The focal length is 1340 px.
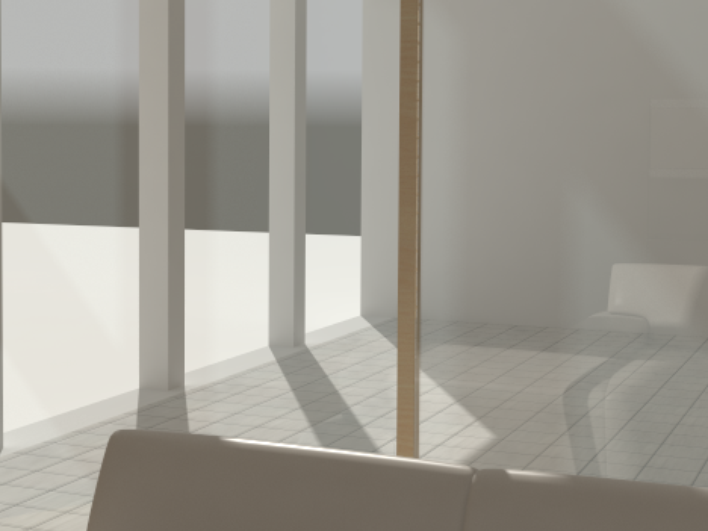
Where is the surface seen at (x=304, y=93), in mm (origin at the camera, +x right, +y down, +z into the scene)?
(-139, -486, 3751)

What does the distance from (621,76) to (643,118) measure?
122mm

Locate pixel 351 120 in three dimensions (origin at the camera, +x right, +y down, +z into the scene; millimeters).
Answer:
(-7, -403, 3705)

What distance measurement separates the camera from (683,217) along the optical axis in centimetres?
337

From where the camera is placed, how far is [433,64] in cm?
358

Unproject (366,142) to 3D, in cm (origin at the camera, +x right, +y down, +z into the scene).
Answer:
(4, -34, 370)

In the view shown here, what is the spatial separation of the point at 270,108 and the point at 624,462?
1364 mm

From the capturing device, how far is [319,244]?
3.77 meters

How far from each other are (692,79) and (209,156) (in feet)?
4.53

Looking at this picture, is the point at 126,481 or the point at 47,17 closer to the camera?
the point at 126,481

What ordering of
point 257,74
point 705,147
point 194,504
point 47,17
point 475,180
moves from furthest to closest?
point 47,17 → point 257,74 → point 475,180 → point 705,147 → point 194,504

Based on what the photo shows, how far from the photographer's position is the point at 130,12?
3937 mm

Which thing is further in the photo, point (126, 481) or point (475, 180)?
point (475, 180)

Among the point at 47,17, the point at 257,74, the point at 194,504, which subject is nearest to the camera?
the point at 194,504

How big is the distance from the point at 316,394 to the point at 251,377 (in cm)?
21

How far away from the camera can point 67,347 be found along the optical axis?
4122 millimetres

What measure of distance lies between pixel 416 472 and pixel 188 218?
1.37 metres

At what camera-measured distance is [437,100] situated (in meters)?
3.58

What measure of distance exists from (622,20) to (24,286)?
6.55 ft

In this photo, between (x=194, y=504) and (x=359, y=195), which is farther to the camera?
(x=359, y=195)

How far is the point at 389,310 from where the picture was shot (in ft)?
12.2

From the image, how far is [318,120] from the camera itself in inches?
147

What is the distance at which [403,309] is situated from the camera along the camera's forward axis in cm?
367
